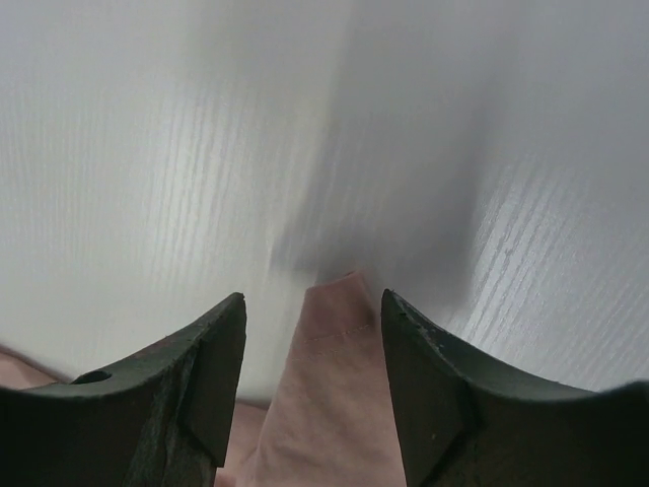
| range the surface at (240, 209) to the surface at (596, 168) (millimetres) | 122 |
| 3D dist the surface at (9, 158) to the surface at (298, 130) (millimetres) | 139 |
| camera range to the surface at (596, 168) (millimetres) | 118 |
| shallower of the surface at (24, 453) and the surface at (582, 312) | surface at (24, 453) |
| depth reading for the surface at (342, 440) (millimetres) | 159 |
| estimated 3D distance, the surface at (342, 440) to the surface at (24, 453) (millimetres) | 137 |
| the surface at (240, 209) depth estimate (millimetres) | 157 |
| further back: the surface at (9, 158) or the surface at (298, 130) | surface at (9, 158) |
